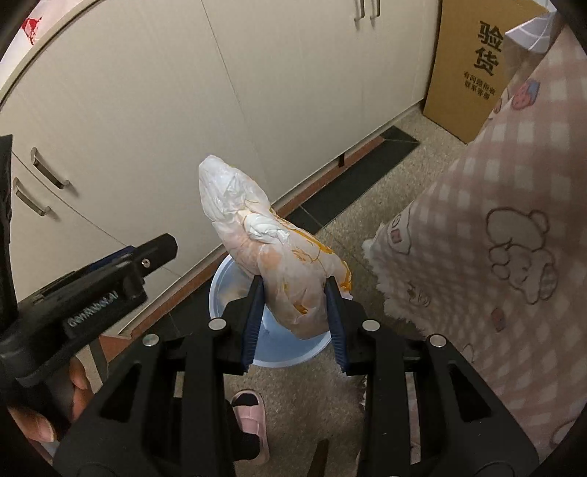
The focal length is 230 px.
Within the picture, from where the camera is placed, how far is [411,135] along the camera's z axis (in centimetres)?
85.5

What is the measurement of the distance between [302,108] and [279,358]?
537mm

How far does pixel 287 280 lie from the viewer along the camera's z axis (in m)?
0.109

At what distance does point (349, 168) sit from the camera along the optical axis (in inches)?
32.19

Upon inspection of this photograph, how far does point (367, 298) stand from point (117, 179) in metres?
0.663

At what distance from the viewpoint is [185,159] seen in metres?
0.392

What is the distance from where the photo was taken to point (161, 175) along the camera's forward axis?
0.377 m

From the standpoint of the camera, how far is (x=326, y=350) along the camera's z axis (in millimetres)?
547

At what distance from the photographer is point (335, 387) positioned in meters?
0.493

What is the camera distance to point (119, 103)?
0.229 m

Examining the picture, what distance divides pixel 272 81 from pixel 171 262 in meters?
0.520

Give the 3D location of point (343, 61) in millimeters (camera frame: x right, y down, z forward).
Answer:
(125, -414, 453)

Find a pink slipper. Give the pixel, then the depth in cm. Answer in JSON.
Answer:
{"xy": [250, 411], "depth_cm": 45.0}

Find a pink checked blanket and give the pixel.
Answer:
[495,220]

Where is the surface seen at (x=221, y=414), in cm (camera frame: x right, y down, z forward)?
(-1.9, 5.0, 4.2)

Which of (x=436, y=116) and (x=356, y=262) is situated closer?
(x=356, y=262)

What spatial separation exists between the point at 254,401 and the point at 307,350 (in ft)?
1.125

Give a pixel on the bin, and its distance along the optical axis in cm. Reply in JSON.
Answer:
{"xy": [294, 352], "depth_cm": 35.1}

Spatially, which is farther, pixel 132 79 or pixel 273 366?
pixel 273 366

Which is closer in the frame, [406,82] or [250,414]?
[250,414]
